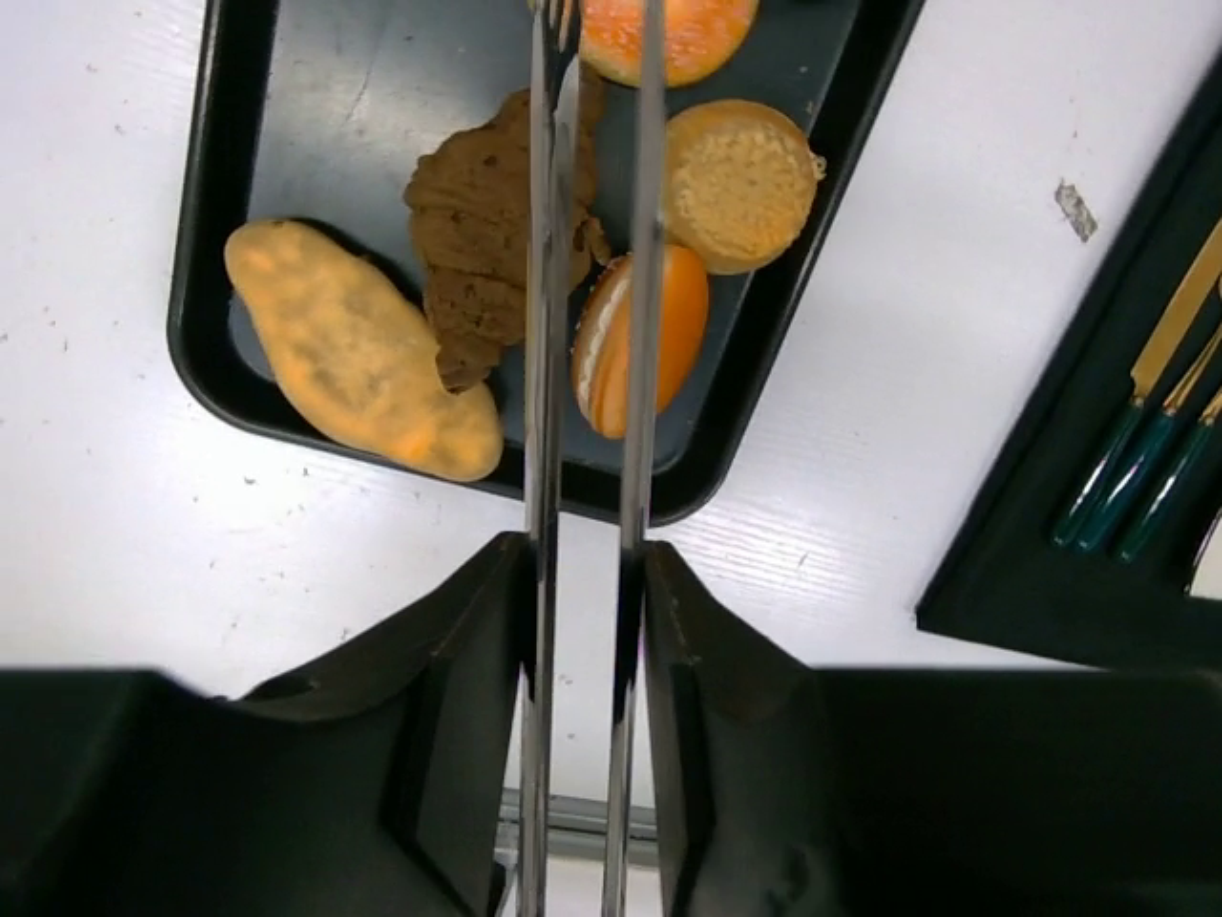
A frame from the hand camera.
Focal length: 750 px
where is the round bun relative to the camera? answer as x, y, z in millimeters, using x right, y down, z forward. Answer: 48, -105, 277
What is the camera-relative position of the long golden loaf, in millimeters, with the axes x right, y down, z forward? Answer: -95, -43, 287
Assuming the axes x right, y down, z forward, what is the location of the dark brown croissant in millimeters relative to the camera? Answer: -45, -77, 256
